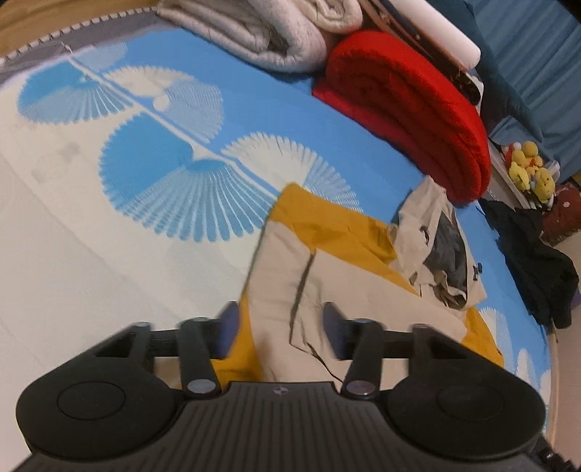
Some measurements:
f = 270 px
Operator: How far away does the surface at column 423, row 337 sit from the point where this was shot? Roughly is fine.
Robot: Maybe 3 inches.
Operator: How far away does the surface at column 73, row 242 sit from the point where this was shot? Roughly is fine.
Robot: Maybe 9 inches.
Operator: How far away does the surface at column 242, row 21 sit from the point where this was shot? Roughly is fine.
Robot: Maybe 21 inches.
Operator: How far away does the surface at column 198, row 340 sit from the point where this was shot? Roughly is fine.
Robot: Maybe 3 inches.
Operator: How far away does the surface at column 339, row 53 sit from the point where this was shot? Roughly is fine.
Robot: Maybe 21 inches.
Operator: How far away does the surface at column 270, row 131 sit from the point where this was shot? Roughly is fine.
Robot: Maybe 18 inches.
